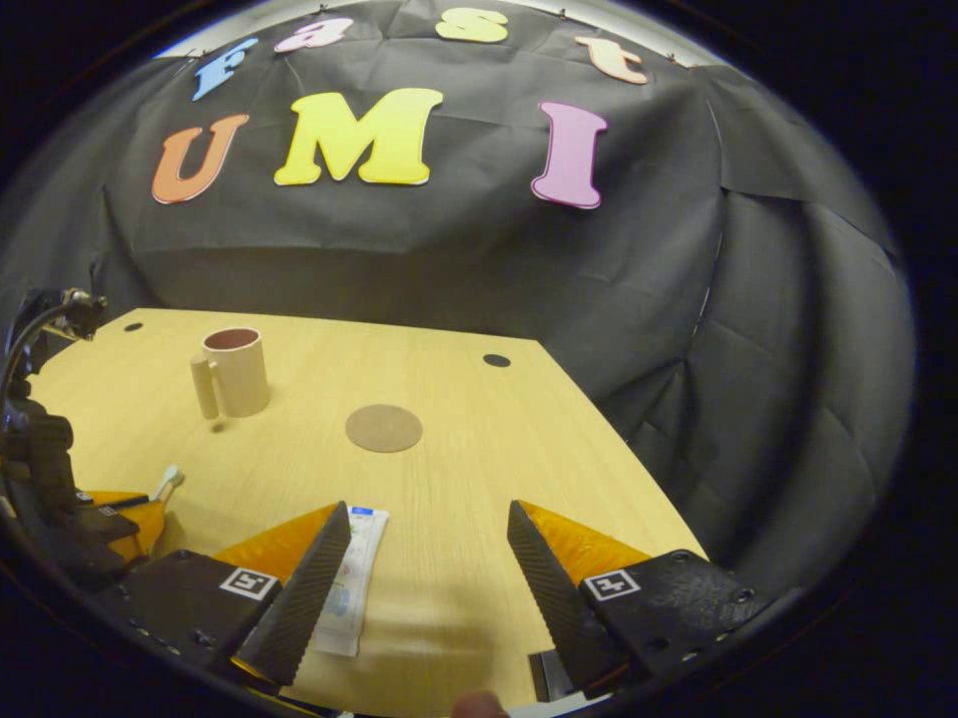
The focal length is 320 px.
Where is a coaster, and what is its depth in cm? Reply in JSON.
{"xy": [381, 427], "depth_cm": 35.5}
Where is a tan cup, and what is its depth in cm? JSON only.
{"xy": [239, 382], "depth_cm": 30.2}
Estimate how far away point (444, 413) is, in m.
0.40
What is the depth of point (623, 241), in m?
0.57
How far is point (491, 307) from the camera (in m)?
0.66
